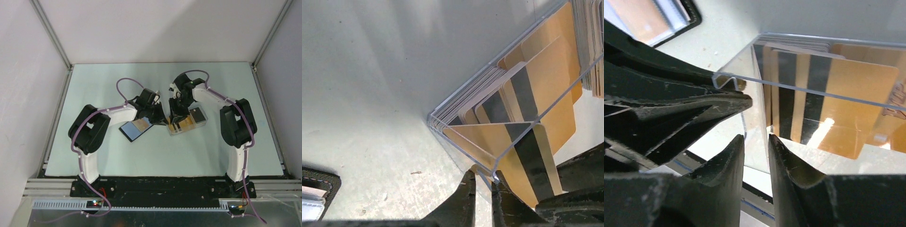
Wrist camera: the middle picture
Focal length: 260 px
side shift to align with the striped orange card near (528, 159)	right by 21 mm
